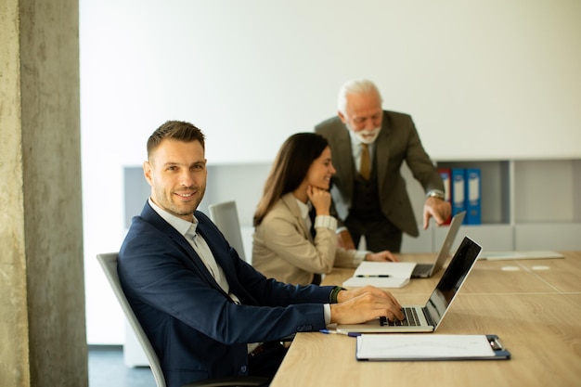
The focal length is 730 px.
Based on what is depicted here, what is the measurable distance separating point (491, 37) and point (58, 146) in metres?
3.28

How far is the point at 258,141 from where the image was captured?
5094mm

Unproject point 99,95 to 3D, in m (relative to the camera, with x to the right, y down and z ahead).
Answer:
(-1.33, -0.69, 5.11)

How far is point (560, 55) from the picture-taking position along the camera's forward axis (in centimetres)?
492

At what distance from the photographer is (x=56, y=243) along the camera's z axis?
8.75ft

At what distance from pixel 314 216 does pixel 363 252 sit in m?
0.29

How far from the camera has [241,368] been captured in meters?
2.02

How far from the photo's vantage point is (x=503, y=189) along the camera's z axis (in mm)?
4973

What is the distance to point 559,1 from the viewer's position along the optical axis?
4922mm

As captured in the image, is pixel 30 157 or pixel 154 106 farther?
pixel 154 106

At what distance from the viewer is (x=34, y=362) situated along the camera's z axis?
2545 mm

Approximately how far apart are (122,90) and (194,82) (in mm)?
500

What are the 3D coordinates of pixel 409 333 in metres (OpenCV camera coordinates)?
(0.30, 0.35, 1.86)

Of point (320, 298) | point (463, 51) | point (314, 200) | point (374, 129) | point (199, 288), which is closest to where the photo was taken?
point (199, 288)

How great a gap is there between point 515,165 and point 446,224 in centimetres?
71

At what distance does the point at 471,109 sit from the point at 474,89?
133 mm

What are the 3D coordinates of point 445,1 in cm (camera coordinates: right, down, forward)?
(105, -131, 498)

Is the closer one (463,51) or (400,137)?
(400,137)

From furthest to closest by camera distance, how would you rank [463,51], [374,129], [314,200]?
[463,51] > [374,129] > [314,200]

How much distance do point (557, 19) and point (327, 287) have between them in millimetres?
3368

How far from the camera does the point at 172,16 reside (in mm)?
5066

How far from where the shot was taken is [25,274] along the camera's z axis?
2463 millimetres

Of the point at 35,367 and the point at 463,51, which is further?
the point at 463,51
